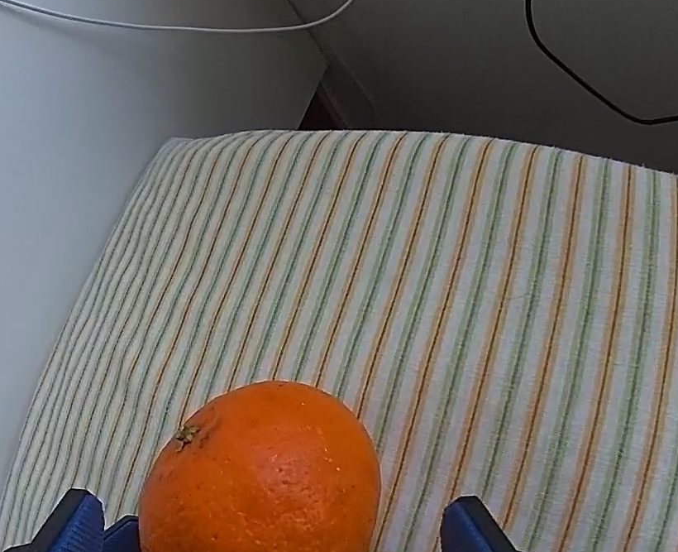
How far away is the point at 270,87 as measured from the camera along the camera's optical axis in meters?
0.35

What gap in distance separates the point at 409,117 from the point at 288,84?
0.339 ft

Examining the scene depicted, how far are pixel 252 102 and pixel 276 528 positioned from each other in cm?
30.2

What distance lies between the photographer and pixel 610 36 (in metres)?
0.26

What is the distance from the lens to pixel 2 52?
18.4 centimetres

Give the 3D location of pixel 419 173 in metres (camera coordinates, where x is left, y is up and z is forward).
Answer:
(-0.027, 0.035, 0.168)

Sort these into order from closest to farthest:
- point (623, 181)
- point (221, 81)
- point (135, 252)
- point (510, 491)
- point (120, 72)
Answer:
point (510, 491) < point (623, 181) < point (135, 252) < point (120, 72) < point (221, 81)

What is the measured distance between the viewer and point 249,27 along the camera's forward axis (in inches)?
12.63

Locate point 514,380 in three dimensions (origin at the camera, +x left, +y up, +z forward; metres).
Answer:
(-0.046, -0.025, 0.125)

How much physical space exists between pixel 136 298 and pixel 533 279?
0.495ft

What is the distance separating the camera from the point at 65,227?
0.742 feet

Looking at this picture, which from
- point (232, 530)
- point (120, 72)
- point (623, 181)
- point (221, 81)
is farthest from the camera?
point (221, 81)

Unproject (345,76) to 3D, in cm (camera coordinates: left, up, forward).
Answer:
(-0.9, 16.3, 39.4)

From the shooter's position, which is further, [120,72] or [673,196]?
[120,72]

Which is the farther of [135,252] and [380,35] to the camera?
[380,35]

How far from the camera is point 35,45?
198 mm

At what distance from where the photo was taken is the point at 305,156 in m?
0.19

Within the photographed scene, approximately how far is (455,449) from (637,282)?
0.07 metres

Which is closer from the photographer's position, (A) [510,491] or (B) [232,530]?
(B) [232,530]

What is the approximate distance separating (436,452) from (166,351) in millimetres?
105

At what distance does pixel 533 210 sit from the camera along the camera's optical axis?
0.14 metres

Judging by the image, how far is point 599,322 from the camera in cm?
12.2

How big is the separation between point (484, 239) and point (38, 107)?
20.6 cm
